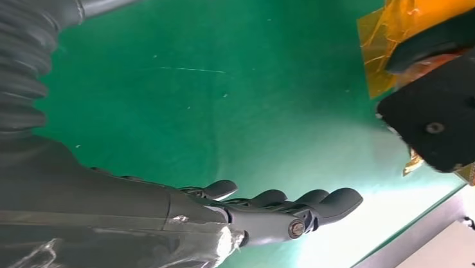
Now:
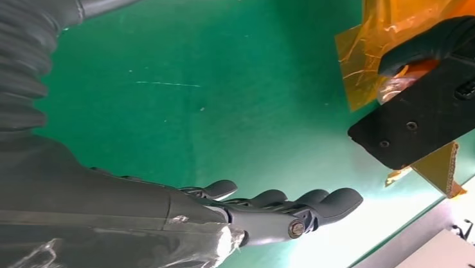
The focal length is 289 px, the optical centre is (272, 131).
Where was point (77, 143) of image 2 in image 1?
[102, 131]
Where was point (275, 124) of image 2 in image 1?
[296, 112]
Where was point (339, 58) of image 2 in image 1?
[360, 44]
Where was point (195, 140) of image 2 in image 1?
[217, 128]
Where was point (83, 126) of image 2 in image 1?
[108, 114]
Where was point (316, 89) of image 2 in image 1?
[337, 75]
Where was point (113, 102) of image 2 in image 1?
[137, 89]
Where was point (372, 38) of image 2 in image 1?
[394, 23]
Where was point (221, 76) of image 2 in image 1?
[244, 62]
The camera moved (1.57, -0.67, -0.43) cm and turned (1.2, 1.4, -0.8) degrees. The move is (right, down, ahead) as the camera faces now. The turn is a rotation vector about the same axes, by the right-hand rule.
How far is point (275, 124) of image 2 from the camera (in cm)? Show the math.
Match in image 1: (296, 112)
Lens distortion: small
Without the rotation = (296, 112) rotated by (-1.2, -1.4, 0.8) degrees = (289, 118)
Parallax in x = 289 − 275 = 14 px
Pixels from centre = 289 − 272 = 17 px
Depth = (focal length × move right − pixels from centre × move ahead) ÷ parallax = (289 × 1.57 − 17 × (-0.43)) ÷ 14 = (453.73 − (-7.31)) ÷ 14 = 461.04 ÷ 14 = 32.9 cm
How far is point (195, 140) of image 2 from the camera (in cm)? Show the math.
Match in image 1: (217, 128)
Lens distortion: small
Without the rotation = (217, 128) rotated by (-1.2, -1.4, 0.8) degrees = (210, 133)
Parallax in x = 210 − 195 = 15 px
Pixels from centre = 210 − 272 = -62 px
Depth = (focal length × move right − pixels from centre × move ahead) ÷ parallax = (289 × 1.57 − (-62) × (-0.43)) ÷ 15 = (453.73 − 26.66) ÷ 15 = 427.07 ÷ 15 = 28.5 cm
